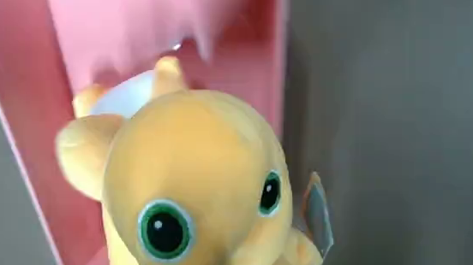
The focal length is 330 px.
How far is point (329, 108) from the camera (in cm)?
35.3
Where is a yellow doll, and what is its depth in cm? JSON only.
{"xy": [188, 175], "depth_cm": 11.7}
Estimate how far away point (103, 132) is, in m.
0.26
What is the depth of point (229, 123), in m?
0.13
